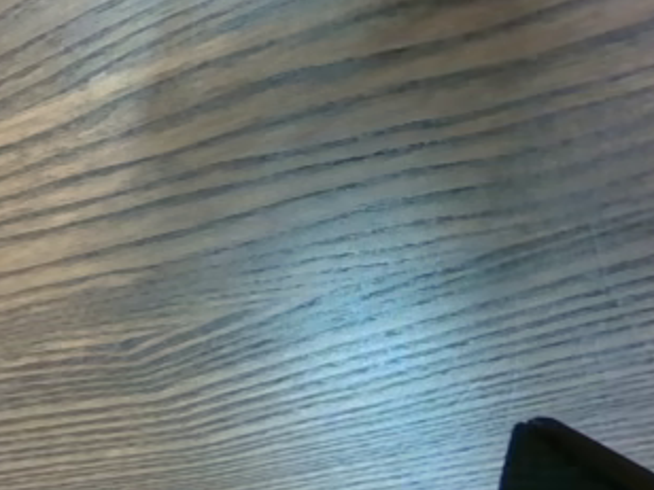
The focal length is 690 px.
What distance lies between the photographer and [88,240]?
0.182 m

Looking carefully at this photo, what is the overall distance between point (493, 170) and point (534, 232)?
0.019 metres

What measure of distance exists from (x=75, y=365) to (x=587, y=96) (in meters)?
0.155

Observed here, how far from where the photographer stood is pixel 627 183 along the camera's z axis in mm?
167

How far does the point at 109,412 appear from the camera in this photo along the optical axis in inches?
8.31

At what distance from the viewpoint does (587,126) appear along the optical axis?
0.529 feet

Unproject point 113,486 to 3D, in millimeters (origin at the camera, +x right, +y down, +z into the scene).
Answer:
(-71, 81, 226)

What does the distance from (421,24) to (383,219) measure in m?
0.047

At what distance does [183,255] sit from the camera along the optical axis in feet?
0.598

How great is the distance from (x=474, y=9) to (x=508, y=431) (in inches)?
4.50

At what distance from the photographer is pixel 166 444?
0.215 metres

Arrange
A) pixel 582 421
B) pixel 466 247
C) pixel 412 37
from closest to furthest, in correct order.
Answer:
pixel 412 37 → pixel 466 247 → pixel 582 421

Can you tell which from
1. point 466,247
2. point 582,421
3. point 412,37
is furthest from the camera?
point 582,421

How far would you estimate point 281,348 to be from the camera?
0.639 feet

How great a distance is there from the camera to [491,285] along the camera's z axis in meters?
0.181

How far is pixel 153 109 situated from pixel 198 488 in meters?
0.127

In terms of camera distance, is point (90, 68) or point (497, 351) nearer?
point (90, 68)

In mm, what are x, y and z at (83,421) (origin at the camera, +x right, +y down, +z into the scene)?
(-77, 57, 213)

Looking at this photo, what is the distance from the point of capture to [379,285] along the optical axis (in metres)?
0.183

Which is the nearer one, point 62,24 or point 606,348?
point 62,24

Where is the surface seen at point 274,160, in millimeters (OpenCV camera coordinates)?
(-13, -21, 168)

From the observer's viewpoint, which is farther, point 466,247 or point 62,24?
point 466,247

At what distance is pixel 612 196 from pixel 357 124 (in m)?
0.059
